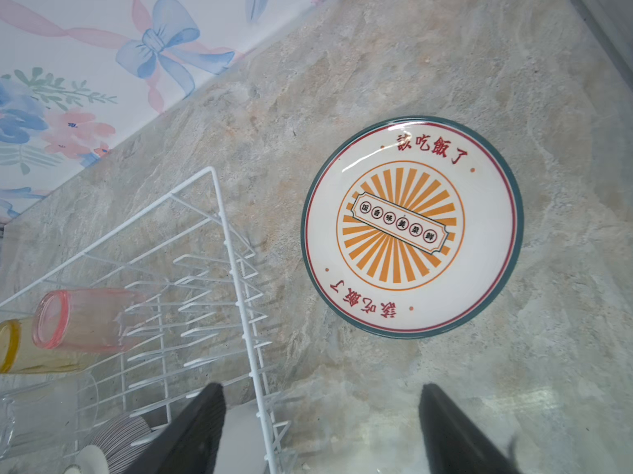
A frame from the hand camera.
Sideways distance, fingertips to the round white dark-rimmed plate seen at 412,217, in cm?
9.2 cm right
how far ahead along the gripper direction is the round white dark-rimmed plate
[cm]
19.0 cm
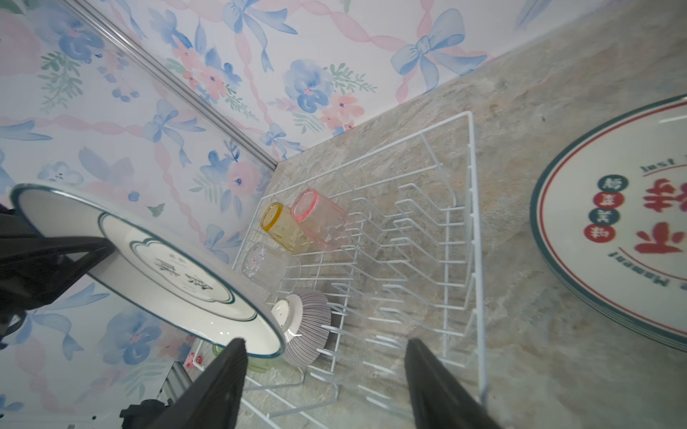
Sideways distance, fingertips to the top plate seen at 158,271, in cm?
13.1 cm left
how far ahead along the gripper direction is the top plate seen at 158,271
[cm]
9.3 cm
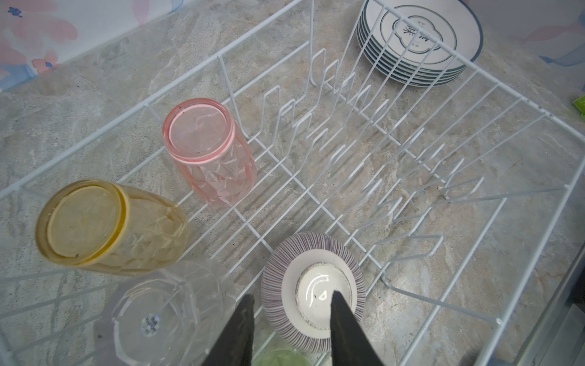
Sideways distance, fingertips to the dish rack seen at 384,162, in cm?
15.1 cm right
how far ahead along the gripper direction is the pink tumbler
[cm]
11.5 cm
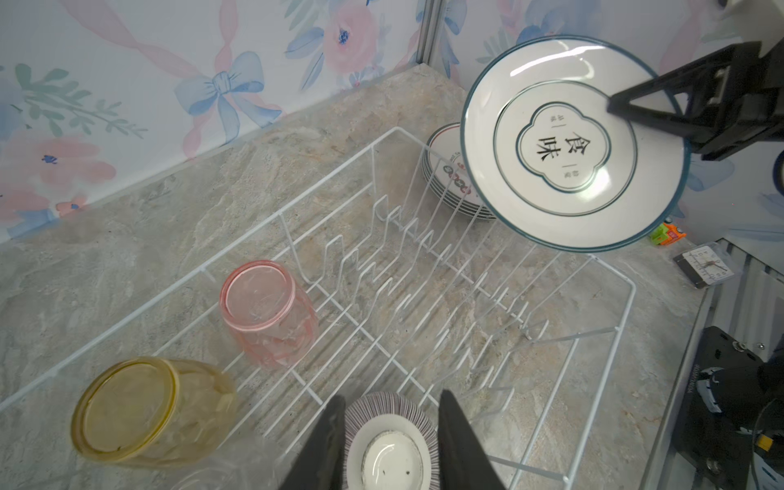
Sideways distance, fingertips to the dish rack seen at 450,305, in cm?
9.2 cm right
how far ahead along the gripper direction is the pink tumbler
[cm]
12.7 cm
